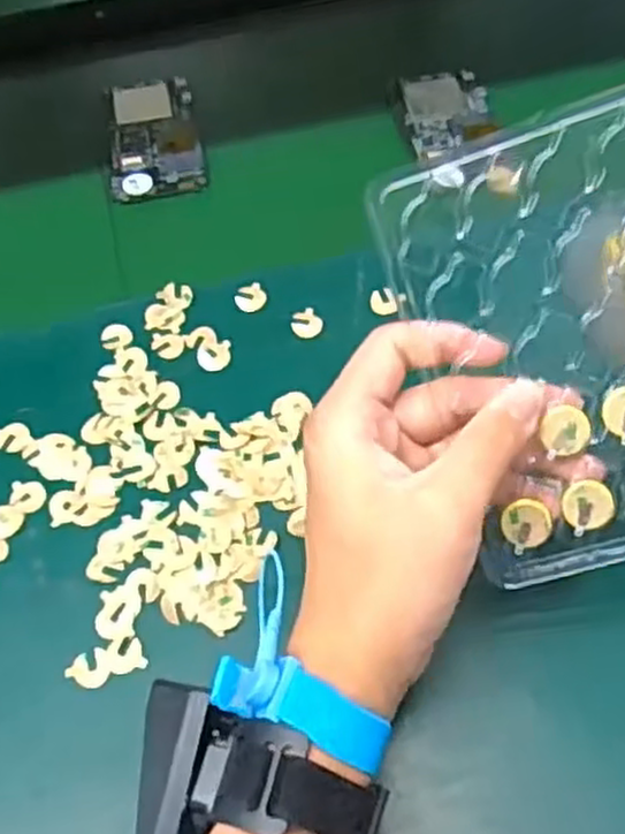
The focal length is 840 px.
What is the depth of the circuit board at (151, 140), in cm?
58.9
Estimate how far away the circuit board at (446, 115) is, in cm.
59.1
